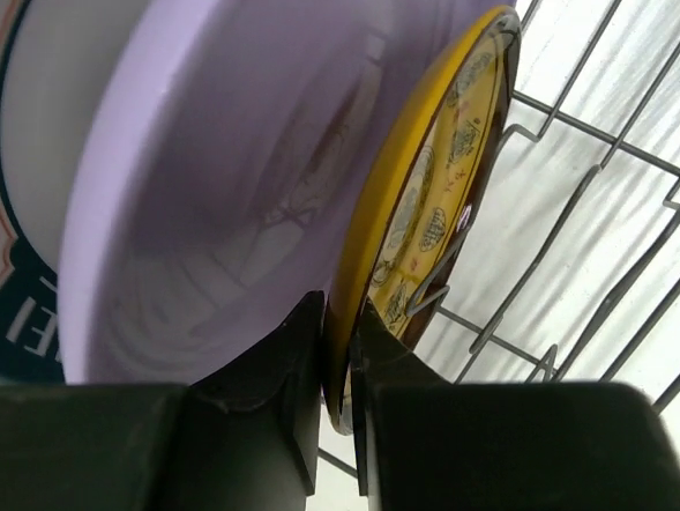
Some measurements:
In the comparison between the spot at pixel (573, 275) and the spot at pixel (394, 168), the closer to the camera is the spot at pixel (394, 168).
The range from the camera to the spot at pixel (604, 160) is 21.3 centimeters.
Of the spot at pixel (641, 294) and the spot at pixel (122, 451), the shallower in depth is the spot at pixel (122, 451).
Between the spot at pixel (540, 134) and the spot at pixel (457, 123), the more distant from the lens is the spot at pixel (540, 134).
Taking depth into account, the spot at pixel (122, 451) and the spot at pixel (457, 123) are 17.2 centimeters apart.
